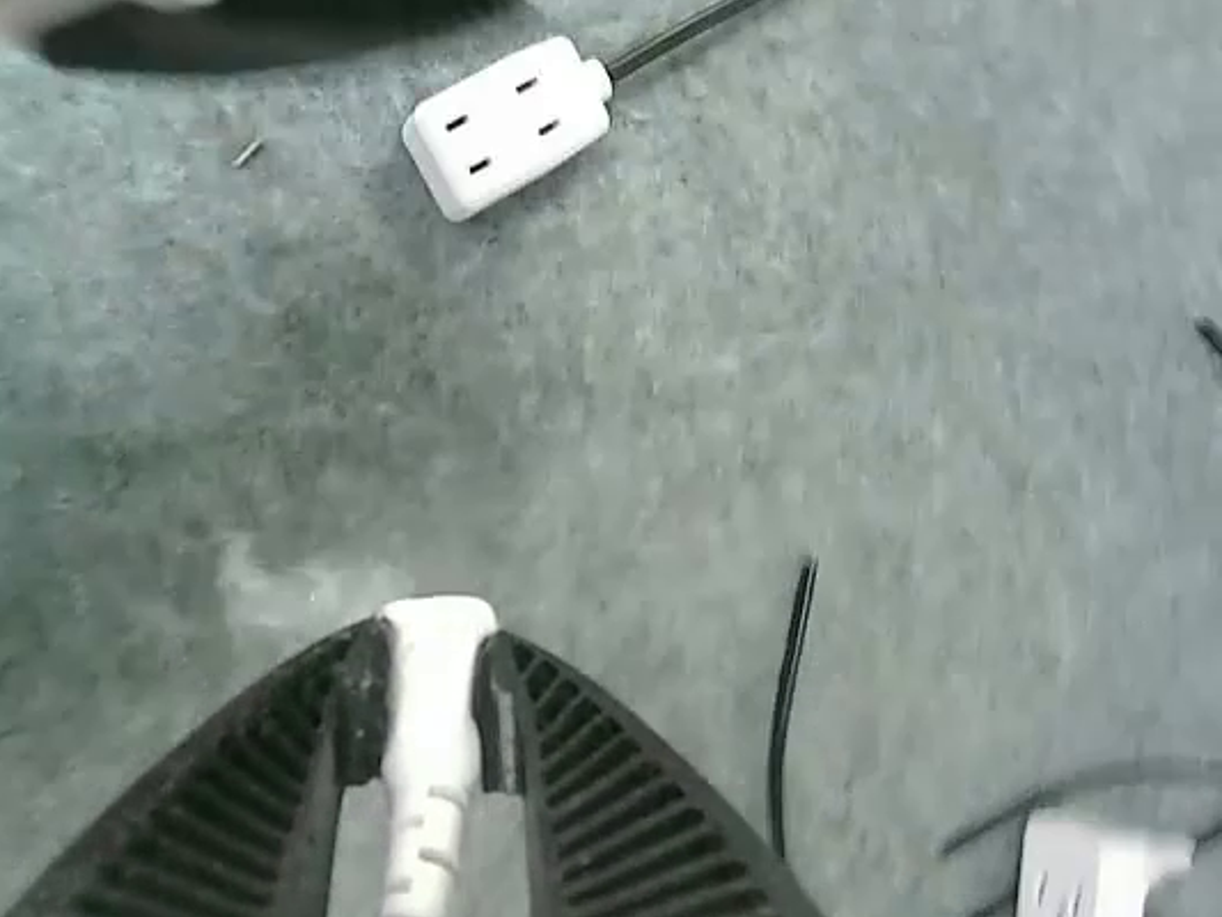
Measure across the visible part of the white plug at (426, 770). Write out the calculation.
True span ≈ 1.1 cm
Opposite edges: (384, 771), (478, 769)
Apparent span = √((478 − 384)² + (771 − 769)²) = 94 px
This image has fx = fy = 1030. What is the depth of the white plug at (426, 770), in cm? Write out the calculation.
Depth = focal length × true span ÷ apparent span = 1030 × 1.1 ÷ 94 = 12.1 cm
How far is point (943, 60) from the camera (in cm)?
33.9
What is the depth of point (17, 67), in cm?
26.0
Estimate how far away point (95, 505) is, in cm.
26.2
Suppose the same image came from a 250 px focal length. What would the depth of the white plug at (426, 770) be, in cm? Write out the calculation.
Depth = focal length × true span ÷ apparent span = 250 × 1.1 ÷ 94 = 2.9 cm
